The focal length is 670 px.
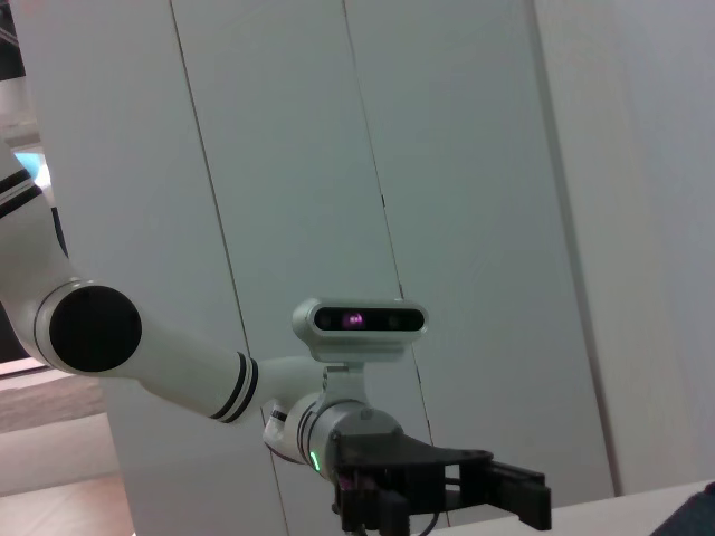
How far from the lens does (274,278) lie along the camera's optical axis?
1278mm

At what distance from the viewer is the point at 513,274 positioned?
49.09 inches

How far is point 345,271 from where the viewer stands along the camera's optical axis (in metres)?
1.268

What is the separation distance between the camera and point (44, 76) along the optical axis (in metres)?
1.251

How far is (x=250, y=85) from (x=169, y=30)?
0.175m

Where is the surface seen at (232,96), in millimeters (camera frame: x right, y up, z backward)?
(-241, 317, -1242)

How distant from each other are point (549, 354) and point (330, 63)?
2.188 ft

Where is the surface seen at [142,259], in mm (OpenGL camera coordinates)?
(-420, 19, -1285)

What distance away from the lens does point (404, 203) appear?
1245 millimetres

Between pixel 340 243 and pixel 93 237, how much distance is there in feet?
1.526

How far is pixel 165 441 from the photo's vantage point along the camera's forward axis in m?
1.360

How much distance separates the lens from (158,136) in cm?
125.5

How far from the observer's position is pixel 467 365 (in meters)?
1.275

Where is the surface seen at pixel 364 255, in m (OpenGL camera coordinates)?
(0.000, 0.027, -1.261)

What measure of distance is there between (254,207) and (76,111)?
1.205 ft

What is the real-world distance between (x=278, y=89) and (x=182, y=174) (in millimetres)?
238

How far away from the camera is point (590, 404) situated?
126.3 cm

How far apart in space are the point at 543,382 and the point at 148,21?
981 millimetres
